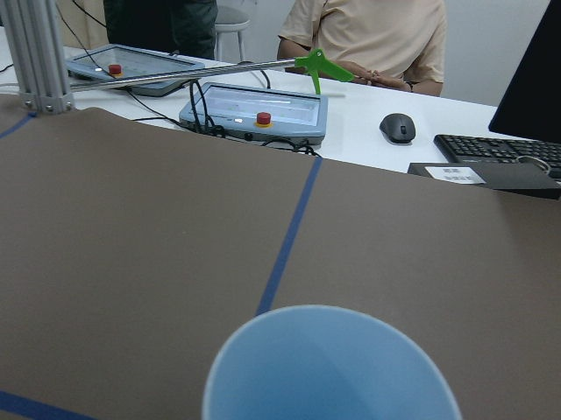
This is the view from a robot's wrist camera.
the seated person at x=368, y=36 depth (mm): 1288
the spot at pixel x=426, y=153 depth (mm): 831
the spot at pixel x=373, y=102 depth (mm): 1048
